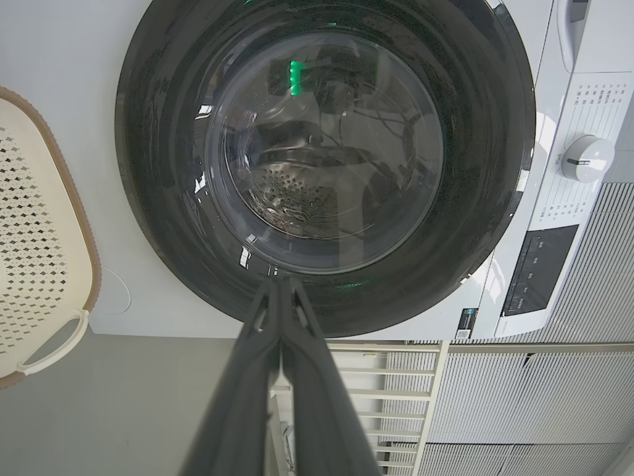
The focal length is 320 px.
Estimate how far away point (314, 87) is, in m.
0.36
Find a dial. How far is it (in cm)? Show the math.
Location: (588, 157)
Endpoints: (580, 182), (594, 135)
Span in pixels = sqrt((594 - 580)^2 + (182 - 135)^2) = 49 px
True span ≈ 4.9 cm
Depth = focal length * true span / span in pixels = 320 * 4.9 / 49 = 32.0 cm
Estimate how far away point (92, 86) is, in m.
0.36
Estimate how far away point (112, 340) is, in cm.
63.9
